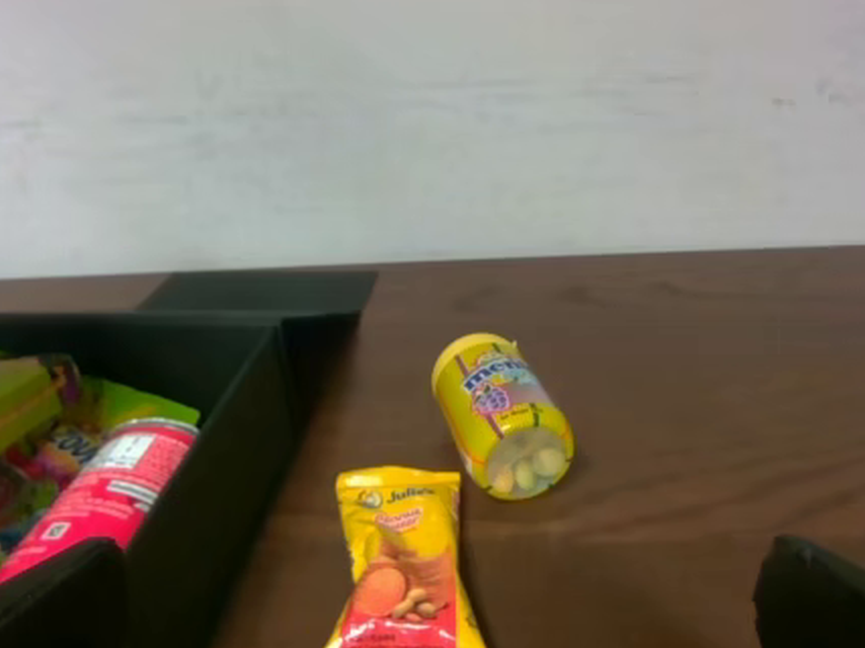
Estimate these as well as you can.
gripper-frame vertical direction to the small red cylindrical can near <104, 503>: Down
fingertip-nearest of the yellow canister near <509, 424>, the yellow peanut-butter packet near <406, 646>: The yellow peanut-butter packet
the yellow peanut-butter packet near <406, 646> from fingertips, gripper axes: 1.1 cm left, 13.6 cm down, 10.8 cm forward
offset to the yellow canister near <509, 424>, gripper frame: 3.5 cm right, 9.1 cm down, 19.8 cm forward
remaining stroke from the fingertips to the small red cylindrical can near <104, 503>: 13.7 cm
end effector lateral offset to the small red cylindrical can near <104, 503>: 13.1 cm left
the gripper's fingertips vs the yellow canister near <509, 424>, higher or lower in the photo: Lower
